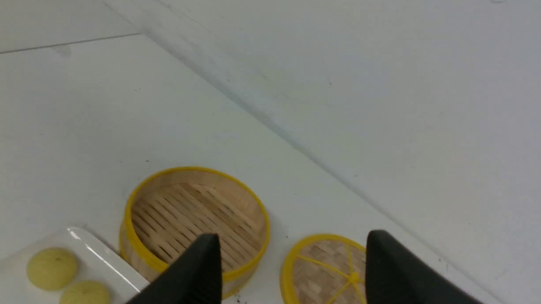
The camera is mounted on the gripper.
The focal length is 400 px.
1. I want to know how far the surface at (191, 4) is from the surface at (11, 180).
(1) 30.7cm
(2) 125.9cm
(3) 254.9cm
(4) 62.1cm
4
2. Distance between the surface at (259, 213) and the surface at (134, 105) please
(1) 21.8cm
(2) 41.1cm
2
3. Report the depth value at the surface at (208, 156).
(1) 123.8cm
(2) 83.9cm
2
4. Along the viewing direction, how far away is the surface at (457, 39)?
(1) 69.1cm
(2) 140.8cm
(3) 286.9cm
1
5. How far from the camera would you say the surface at (11, 180) is?
(1) 18.9cm
(2) 34.7cm
(3) 63.8cm
3
6. Next: the surface at (13, 291) or the surface at (259, 213), which is closer to the camera?
(1) the surface at (259, 213)
(2) the surface at (13, 291)
2
